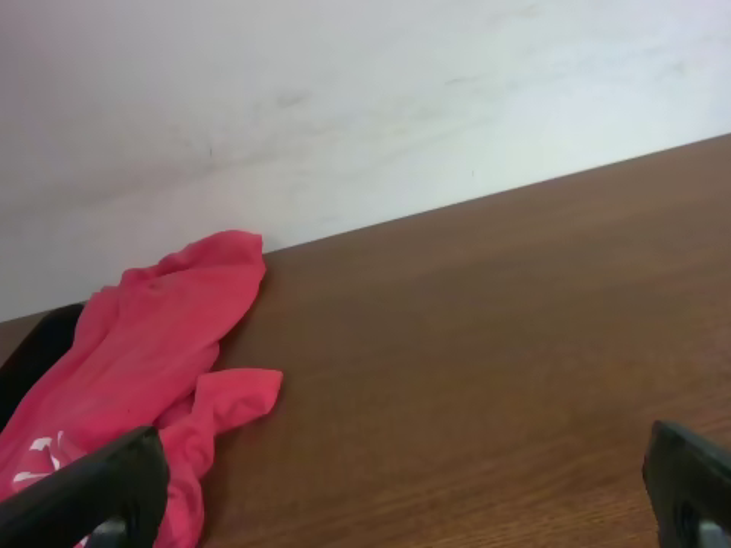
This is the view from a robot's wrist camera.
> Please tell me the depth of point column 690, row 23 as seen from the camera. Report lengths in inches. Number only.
20.8
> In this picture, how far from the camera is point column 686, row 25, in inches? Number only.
20.9
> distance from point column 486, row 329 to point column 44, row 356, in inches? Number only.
17.6
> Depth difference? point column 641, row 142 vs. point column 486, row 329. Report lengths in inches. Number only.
8.1
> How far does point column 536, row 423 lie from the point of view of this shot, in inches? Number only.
11.6
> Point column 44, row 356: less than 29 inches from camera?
yep
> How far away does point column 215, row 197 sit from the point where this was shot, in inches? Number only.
23.9
